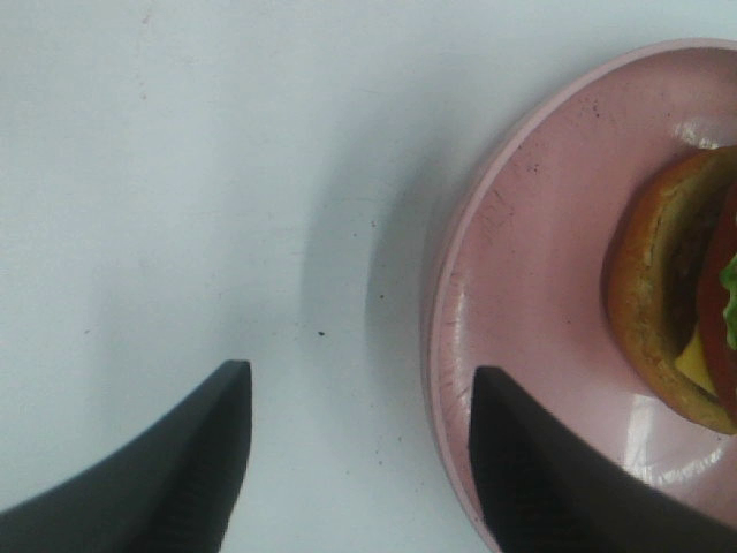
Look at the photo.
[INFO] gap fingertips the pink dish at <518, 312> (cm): 9.8
